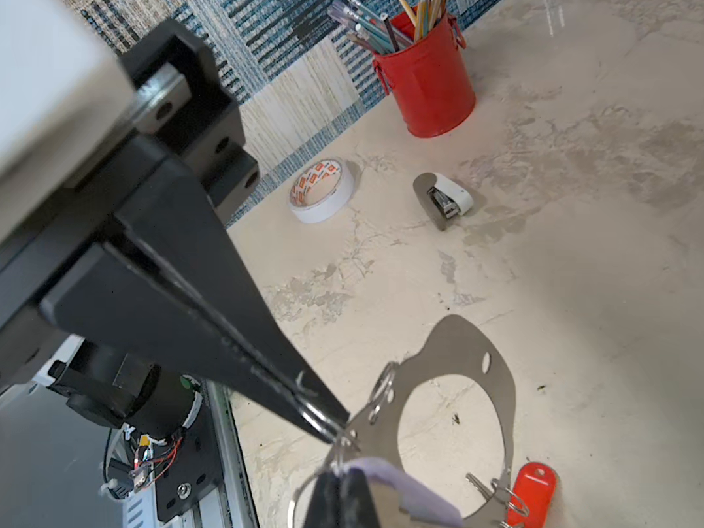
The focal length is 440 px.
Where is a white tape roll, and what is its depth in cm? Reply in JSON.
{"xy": [321, 191], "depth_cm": 57.1}
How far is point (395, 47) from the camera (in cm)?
48.2
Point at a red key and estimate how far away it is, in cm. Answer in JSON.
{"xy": [535, 480], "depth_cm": 27.5}
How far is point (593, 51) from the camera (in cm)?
50.2
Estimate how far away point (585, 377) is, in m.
0.309
